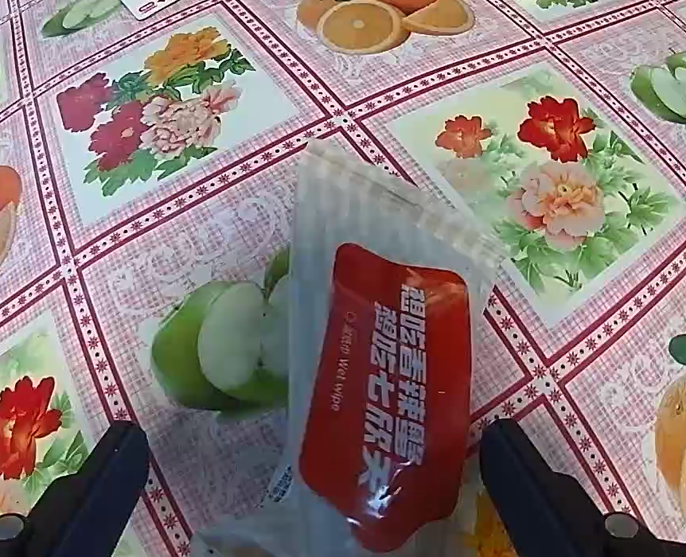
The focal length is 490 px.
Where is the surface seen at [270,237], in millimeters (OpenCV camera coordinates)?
(-26, -15, 173)

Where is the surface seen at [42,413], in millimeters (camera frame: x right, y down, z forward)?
(-107, 48, 147)

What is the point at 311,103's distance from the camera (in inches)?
7.89

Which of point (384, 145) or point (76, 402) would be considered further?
point (384, 145)

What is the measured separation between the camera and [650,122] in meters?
0.20

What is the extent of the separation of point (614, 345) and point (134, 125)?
0.710 feet

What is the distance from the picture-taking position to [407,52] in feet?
0.70

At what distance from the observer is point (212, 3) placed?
240 millimetres

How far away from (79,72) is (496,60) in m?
0.22

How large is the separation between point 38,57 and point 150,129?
4.83 inches

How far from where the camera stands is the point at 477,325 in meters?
0.15

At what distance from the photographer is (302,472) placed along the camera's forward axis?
0.10 meters

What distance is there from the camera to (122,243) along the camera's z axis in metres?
0.17

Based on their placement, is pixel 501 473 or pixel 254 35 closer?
pixel 501 473

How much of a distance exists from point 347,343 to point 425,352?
0.83 inches

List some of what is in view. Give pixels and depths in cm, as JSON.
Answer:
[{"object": "fruit-print tablecloth", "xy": [178, 216], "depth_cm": 17.8}]

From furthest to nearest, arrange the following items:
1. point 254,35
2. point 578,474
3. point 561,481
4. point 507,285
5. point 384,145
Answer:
point 254,35
point 384,145
point 507,285
point 578,474
point 561,481

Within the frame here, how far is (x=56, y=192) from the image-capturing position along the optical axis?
7.35 inches
